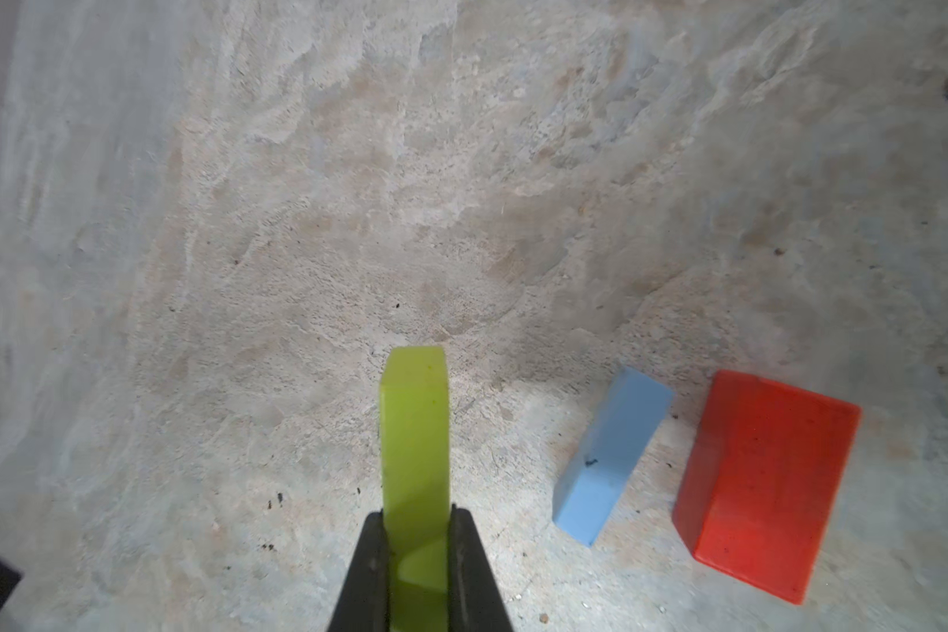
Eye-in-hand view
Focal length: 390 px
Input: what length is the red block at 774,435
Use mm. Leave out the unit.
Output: 59
